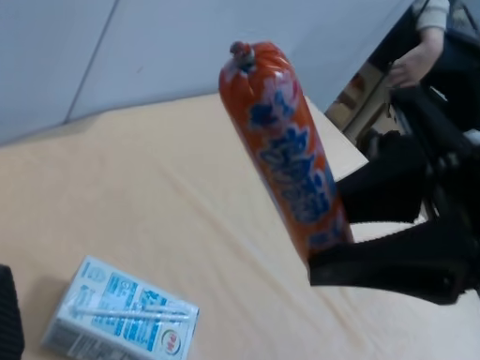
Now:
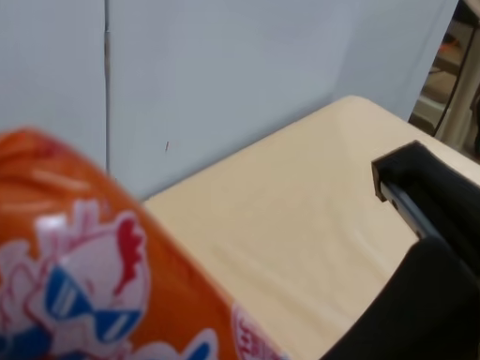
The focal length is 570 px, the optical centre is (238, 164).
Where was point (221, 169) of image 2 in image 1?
[173, 108]
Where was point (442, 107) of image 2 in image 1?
hidden
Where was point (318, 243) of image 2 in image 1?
[244, 190]
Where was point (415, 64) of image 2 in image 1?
[336, 80]
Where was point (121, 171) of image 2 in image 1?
[97, 76]
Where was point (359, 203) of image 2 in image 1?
hidden
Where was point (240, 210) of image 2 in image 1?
[185, 146]
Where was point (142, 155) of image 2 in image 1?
[118, 69]
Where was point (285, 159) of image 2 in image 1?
[227, 118]
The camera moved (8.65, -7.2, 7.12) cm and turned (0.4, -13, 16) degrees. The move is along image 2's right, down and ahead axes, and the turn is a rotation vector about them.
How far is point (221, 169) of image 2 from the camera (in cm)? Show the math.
In image 1: (173, 108)
Lens distortion: small
Without the rotation = (173, 108) rotated by (-0.4, 13, -16) degrees = (289, 114)
Parallax in x = 289 - 221 = 68 px
Pixels from centre = 289 - 238 = 51 px
Depth = (focal length · move right - pixels from centre · move ahead) / parallax = (570 · 8.65 - 51 · 7.12) / 68 = (4930.5 - 363.12) / 68 = 4567.38 / 68 = 67.2 cm
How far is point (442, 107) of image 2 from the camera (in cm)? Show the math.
In image 1: hidden, so can't triangulate
Depth by eye ≈ 197.2 cm
